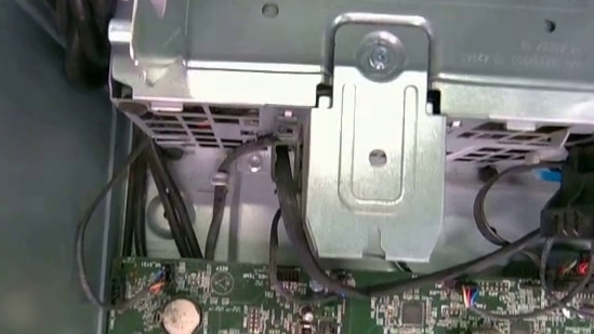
(1) Is the metal socket bracket at (377, 143) more than 0.11 meters wide, edge to edge? Return a boolean.
Solution: False
(2) What is the true length of the metal socket bracket at (377, 143), not its size in pixels? Answer in a sentence.
Solution: The real-world length of the metal socket bracket at (377, 143) comes to approximately 0.086 meters.
(3) How far does the metal socket bracket at (377, 143) lie from the point of view of this shot? Answer in a sentence.
Solution: The metal socket bracket at (377, 143) sits 0.152 meters from the camera.
